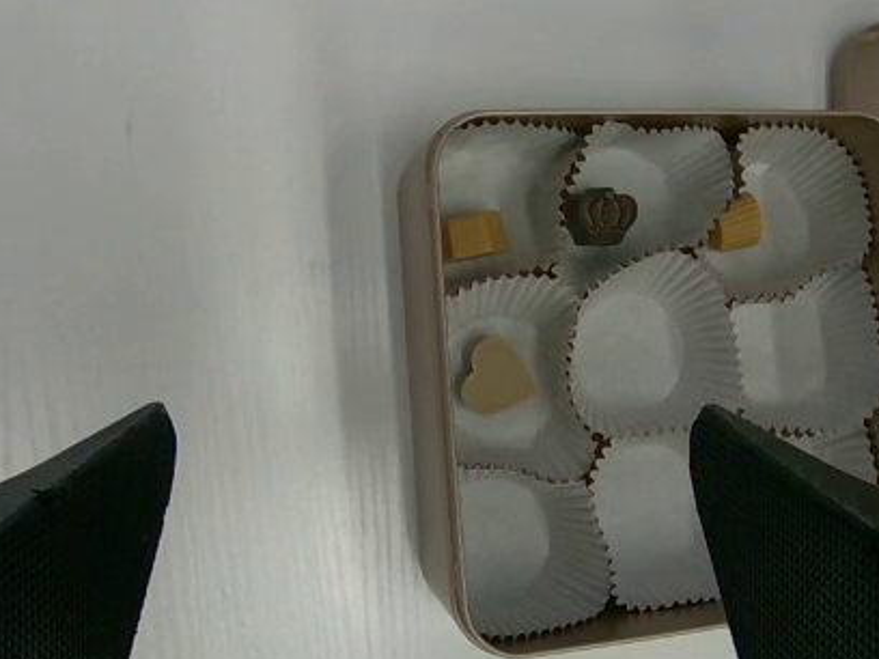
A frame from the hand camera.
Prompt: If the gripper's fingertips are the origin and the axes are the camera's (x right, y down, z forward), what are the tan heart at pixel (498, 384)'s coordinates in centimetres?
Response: (2.2, 0.2, 17.1)

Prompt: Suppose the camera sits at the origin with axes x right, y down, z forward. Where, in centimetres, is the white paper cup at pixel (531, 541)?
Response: (3.1, 8.2, 33.0)

